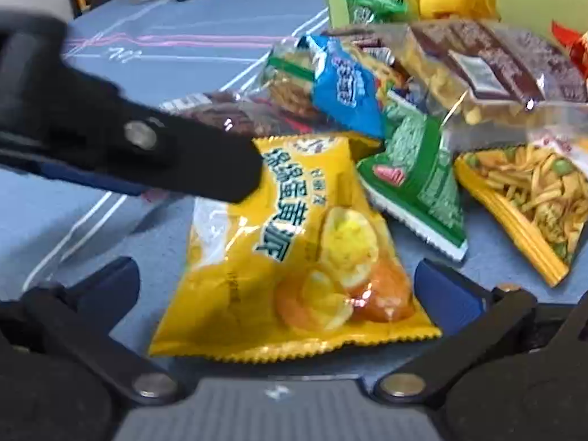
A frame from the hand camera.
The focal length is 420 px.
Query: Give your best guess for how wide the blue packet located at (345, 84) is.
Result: 3.2 cm, roughly.
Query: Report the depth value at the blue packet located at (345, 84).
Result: Roughly 20.1 cm from the viewpoint.
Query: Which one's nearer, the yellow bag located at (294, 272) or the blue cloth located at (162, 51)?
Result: The yellow bag is closer to the camera.
